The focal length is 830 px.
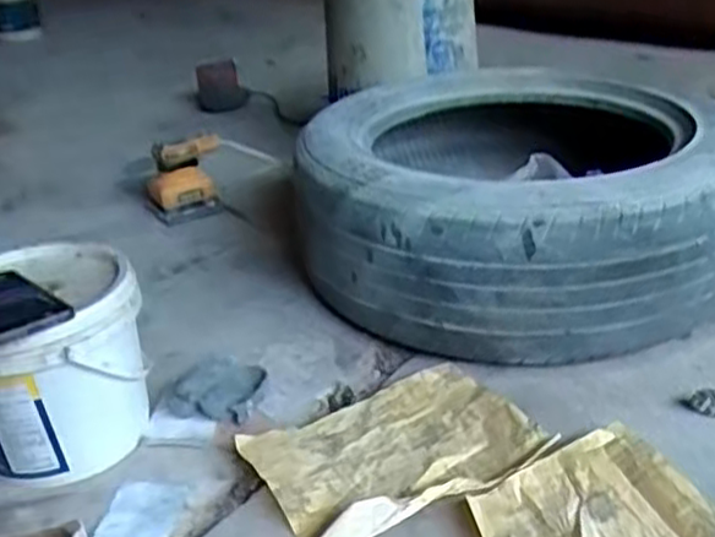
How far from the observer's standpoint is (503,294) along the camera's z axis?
856mm

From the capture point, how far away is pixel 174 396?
34.45 inches

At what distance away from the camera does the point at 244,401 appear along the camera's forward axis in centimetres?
87.3

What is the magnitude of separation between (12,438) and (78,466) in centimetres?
7.2

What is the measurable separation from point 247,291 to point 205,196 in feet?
0.835

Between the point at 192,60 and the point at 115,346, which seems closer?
the point at 115,346

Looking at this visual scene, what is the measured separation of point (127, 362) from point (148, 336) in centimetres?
22.3

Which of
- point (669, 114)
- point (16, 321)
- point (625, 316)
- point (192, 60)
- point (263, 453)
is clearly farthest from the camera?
point (192, 60)

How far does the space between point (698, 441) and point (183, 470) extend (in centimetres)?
50.8

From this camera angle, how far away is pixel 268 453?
80.5 cm

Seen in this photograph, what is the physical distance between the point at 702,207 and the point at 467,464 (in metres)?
0.357

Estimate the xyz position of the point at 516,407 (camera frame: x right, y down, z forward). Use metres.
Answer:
(0.161, 0.141, 0.838)

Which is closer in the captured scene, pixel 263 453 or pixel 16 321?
pixel 16 321

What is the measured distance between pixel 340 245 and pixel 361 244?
4.7cm

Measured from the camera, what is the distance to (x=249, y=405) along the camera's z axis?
87.4 centimetres

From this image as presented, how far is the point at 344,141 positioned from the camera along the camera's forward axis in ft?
3.381

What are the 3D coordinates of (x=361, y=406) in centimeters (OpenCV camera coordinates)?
(0.5, 14.8, 88.4)

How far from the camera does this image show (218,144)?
1.334 metres

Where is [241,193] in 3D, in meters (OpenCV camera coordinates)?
(-0.190, -0.124, 1.358)

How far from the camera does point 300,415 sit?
35.08 inches

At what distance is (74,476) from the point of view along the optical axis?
0.812 metres

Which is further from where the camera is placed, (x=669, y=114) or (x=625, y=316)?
(x=669, y=114)

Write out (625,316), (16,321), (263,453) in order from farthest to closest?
(625,316), (263,453), (16,321)
